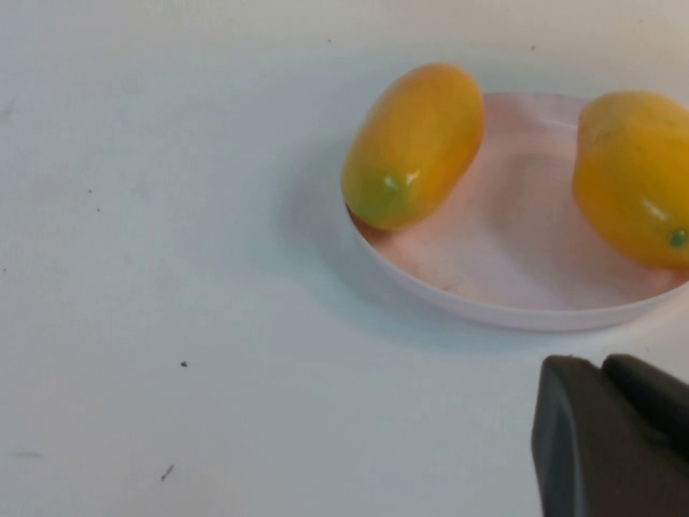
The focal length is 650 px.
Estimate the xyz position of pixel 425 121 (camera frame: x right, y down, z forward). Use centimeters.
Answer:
(3.9, -6.7, 30.0)

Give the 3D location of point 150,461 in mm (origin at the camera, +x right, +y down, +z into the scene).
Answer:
(-72, 73, 247)

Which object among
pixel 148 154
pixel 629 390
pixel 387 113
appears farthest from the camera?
pixel 148 154

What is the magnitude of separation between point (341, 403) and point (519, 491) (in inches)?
2.87

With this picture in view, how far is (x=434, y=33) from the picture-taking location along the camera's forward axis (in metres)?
0.496

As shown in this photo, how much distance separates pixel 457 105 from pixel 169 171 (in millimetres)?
179

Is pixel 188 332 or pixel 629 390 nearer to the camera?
pixel 629 390

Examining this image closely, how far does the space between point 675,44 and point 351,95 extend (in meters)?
0.222

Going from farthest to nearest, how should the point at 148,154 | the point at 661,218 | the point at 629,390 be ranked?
the point at 148,154 → the point at 661,218 → the point at 629,390

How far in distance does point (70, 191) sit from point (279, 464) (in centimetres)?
23.3

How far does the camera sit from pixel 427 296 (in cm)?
28.2

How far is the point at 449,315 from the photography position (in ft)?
0.936

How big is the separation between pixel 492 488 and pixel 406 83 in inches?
7.74

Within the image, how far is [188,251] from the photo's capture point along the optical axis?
1.101 ft

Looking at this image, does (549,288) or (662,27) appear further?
(662,27)

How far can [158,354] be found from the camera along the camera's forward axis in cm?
28.6

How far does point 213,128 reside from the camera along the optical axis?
0.425 m

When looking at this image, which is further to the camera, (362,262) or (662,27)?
(662,27)

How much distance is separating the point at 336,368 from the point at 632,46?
0.329 meters

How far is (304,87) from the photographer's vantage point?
1.491 feet

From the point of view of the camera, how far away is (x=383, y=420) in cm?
24.9

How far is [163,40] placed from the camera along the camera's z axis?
21.06 inches

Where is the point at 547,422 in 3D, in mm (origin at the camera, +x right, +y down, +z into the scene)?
(34, 25, 107)
